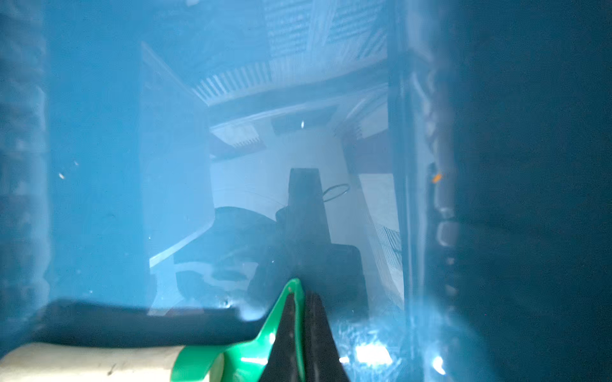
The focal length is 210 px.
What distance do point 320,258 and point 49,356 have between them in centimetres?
13.8

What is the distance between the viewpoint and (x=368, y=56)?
10.2 centimetres

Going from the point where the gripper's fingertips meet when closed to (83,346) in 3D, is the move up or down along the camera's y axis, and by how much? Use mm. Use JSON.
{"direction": "down", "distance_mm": 23}

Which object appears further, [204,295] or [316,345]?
[204,295]

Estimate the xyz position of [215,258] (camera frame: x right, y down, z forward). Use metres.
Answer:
(-0.044, 0.032, 0.107)

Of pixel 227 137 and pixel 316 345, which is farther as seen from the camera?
pixel 227 137

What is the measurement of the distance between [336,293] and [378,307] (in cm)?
2.1

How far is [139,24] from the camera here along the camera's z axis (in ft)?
0.35

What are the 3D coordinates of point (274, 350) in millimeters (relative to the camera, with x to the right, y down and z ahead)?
(-9, 46, 66)

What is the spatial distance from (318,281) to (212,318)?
5.5cm

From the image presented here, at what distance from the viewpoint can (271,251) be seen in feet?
0.36

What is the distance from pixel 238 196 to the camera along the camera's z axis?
0.357ft

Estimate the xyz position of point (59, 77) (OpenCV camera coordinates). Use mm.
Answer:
(-124, -53, 109)

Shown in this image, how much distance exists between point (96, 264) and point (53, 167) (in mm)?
49

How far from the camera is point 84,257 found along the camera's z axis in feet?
0.35

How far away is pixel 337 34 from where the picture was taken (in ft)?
0.34

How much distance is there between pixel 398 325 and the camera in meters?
0.10

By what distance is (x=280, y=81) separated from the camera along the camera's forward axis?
0.347 ft

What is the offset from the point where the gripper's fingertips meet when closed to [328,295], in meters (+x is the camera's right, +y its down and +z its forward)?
(0.012, -0.002, 0.010)

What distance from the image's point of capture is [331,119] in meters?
0.10

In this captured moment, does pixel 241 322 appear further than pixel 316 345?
Yes

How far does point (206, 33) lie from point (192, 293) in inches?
4.76

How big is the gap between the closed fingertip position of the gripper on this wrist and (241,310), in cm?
3.3

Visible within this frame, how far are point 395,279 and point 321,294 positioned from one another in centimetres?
3.7

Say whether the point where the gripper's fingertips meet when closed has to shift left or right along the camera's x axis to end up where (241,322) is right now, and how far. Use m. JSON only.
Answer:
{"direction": "left", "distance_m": 0.031}
